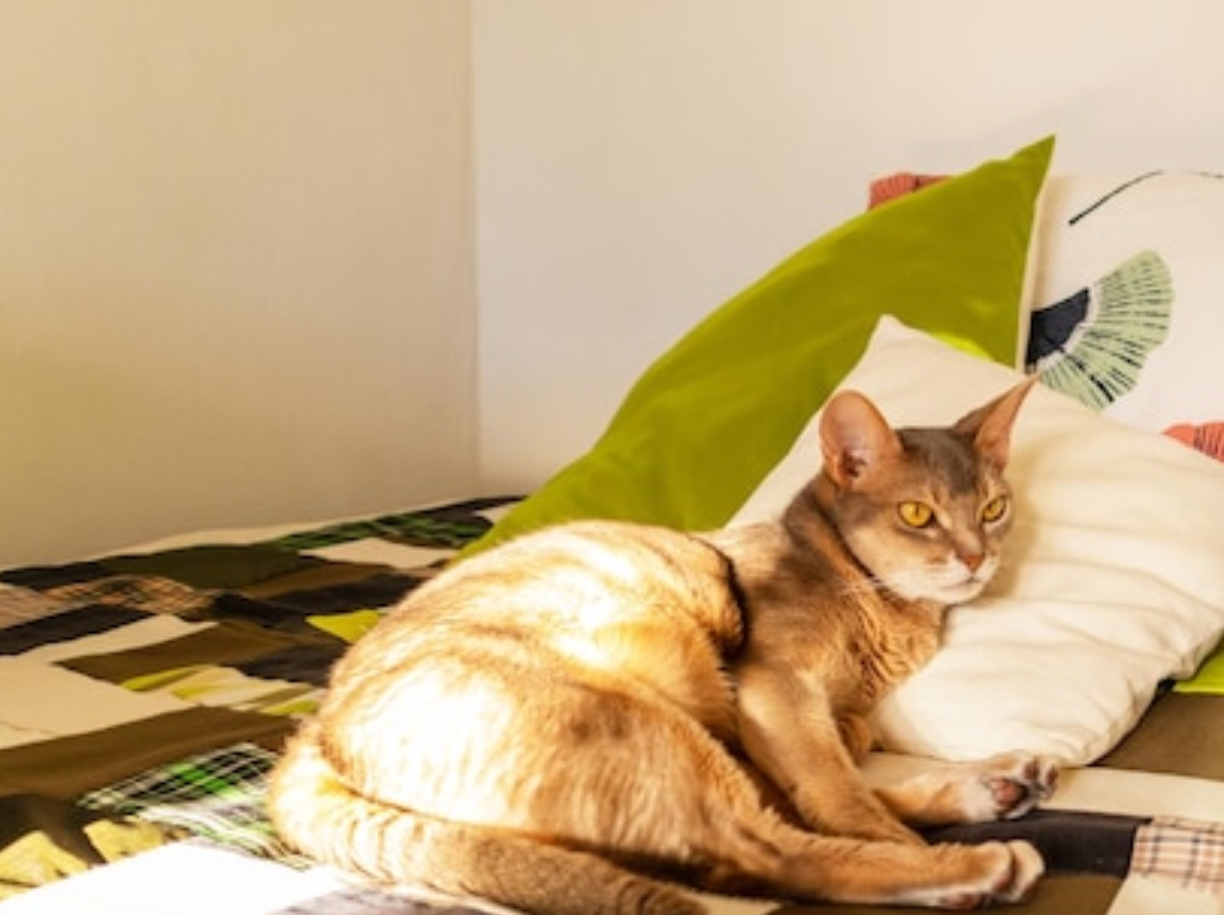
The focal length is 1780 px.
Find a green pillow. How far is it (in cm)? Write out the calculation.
Pixel: (802, 351)
Edges: (476, 545), (1050, 158)
Size in pixels = √((1050 - 476)² + (545 - 158)²) = 692 px
Physical size ≈ 49.8 cm
Depth = focal length × physical size / size in pixels = 1780 × 49.8 / 692 = 128.1 cm
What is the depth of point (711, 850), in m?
0.848
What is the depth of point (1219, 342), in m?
1.228
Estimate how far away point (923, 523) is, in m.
1.016
